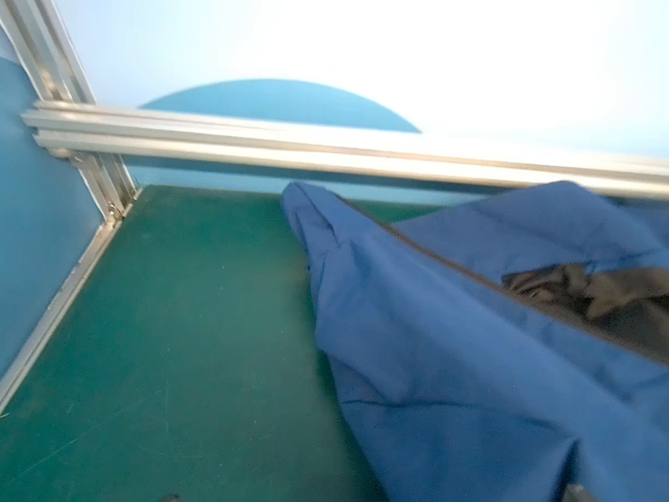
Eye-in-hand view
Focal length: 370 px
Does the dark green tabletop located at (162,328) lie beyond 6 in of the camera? yes
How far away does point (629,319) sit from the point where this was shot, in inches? 11.1 in
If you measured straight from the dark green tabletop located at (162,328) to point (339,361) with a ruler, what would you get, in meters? 0.162 m
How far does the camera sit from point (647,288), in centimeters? 27.2 cm
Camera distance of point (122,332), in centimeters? 32.9 cm
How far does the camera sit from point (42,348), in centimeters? 32.0 cm
